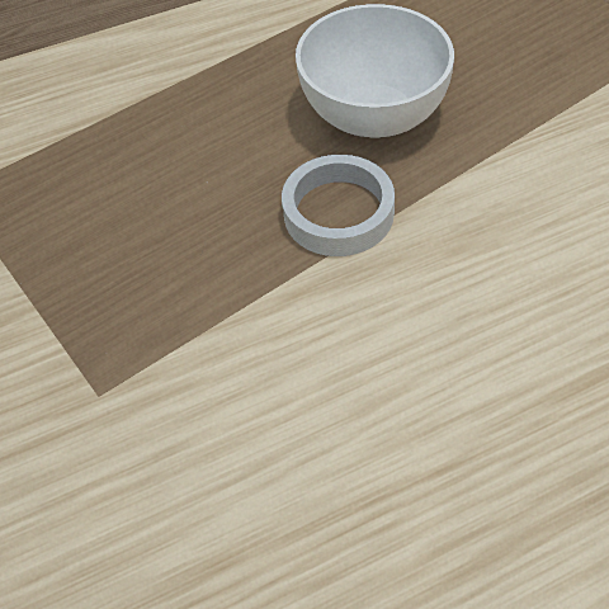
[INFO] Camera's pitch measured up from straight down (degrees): 36°
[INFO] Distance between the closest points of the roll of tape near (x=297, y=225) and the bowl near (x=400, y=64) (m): 0.02 m
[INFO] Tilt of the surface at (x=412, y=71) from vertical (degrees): 41°
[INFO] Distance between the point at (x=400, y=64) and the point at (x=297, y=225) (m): 0.23 m
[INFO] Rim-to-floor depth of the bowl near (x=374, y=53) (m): 0.07 m
